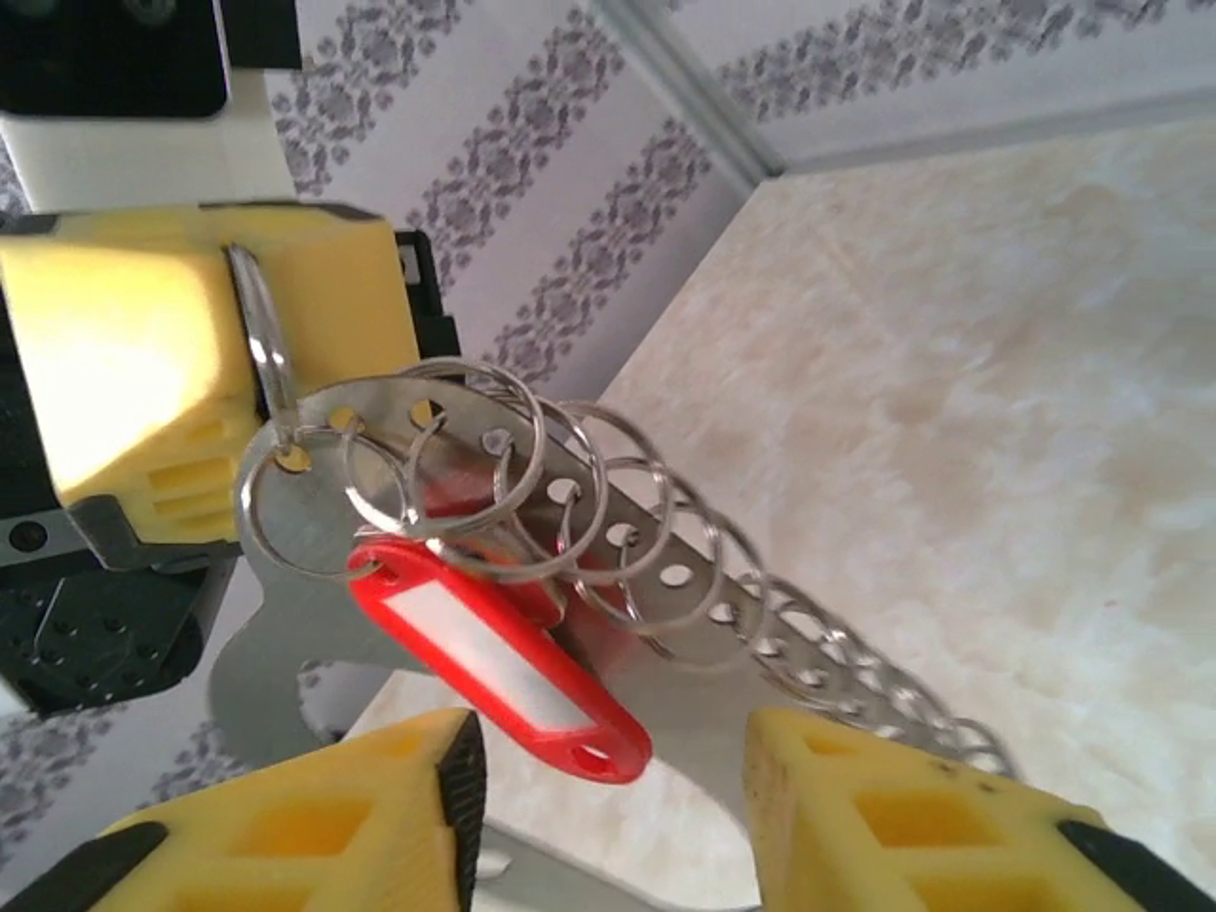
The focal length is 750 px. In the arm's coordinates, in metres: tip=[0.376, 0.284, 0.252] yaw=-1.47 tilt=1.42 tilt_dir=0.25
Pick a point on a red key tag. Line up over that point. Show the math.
Red key tag: pixel (498, 664)
Going straight down, the gripper lands at: (613, 746)
Error right in the image: about -0.005 m
Error up in the image: about 0.007 m
Image right, in the arm's axes = (cos(yaw), sin(yaw)) = (cos(-1.47), sin(-1.47)) = (0.101, -0.995)
Image up, in the arm's axes = (-sin(yaw), cos(yaw)) = (0.995, 0.101)
Move = error right * image right + error up * image up = -0.005 * (0.101, -0.995) + 0.007 * (0.995, 0.101) = (0.006, 0.006) m
Target = tip + move = (0.376, 0.284) + (0.006, 0.006) = (0.382, 0.290) m
Length of the move = sqrt(0.006^2 + 0.006^2) = 0.008 m
Already lined up (within 0.02 m)? 0.008 < 0.02, so yes
